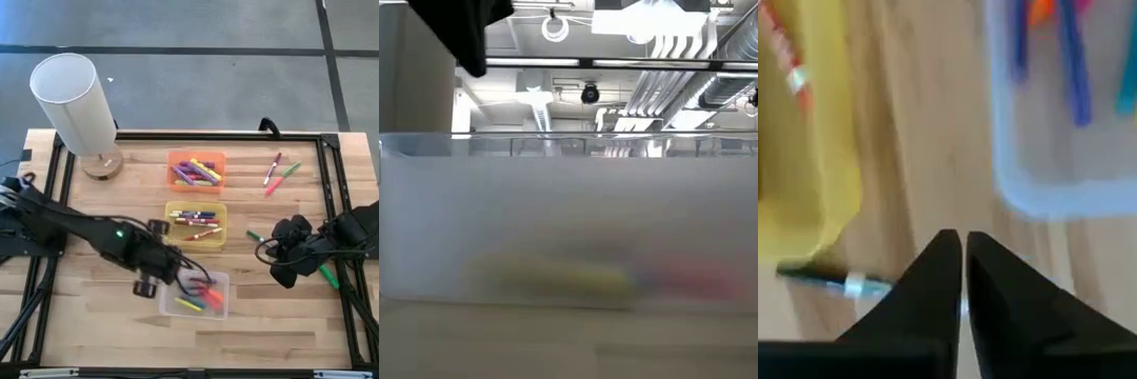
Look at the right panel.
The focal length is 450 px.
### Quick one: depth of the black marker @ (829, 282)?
271 mm

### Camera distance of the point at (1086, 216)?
250 mm

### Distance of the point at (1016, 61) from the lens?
249 mm

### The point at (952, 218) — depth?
264 mm

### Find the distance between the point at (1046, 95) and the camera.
248 mm

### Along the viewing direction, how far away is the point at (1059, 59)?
246 mm

